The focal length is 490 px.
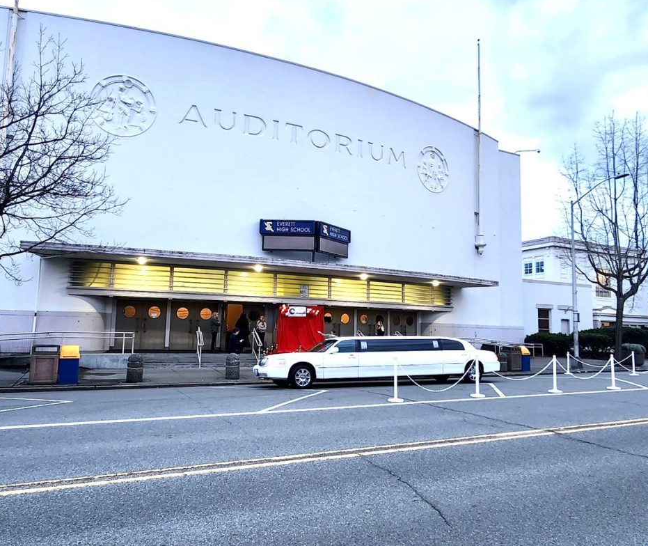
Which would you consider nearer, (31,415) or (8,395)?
(31,415)

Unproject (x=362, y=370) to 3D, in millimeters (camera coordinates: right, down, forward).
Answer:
(1082, 2765, 13711)

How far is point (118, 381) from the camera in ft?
47.4

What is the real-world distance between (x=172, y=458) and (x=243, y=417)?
2817 millimetres

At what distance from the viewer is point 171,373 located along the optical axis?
1650 cm

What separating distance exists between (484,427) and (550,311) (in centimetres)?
2680

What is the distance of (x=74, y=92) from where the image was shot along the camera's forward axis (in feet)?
55.9

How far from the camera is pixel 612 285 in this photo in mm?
42935

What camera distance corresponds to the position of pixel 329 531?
386cm

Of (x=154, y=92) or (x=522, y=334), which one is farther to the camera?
(x=522, y=334)

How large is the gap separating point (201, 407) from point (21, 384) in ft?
22.3

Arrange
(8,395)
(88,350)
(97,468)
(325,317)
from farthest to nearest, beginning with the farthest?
(325,317) > (88,350) > (8,395) > (97,468)

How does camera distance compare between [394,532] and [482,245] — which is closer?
[394,532]

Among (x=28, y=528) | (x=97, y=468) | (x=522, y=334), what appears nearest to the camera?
(x=28, y=528)

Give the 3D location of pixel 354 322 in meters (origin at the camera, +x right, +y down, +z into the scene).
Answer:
(1.56, 2.50, 24.75)

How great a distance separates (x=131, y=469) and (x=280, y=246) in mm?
15939

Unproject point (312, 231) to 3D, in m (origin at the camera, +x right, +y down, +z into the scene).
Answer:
(-0.51, -1.78, 20.93)

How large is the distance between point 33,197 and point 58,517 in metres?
10.6

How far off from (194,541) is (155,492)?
1218 millimetres

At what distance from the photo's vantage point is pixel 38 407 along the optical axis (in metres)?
9.70

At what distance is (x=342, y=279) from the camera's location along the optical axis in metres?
23.2

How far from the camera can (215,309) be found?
2204 cm

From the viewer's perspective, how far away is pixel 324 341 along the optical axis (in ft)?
46.9
